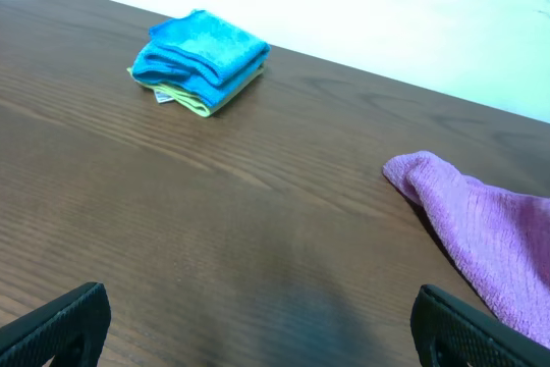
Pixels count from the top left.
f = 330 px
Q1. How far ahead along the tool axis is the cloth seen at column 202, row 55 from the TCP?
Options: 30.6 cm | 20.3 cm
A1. 30.6 cm

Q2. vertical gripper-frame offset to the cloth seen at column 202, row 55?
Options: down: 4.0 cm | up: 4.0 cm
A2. up: 4.0 cm

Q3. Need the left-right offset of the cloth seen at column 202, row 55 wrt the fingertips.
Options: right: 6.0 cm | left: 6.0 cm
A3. left: 6.0 cm

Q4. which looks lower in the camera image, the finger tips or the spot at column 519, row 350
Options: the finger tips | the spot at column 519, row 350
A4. the spot at column 519, row 350

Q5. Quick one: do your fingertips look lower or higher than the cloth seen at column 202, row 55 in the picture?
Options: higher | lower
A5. lower

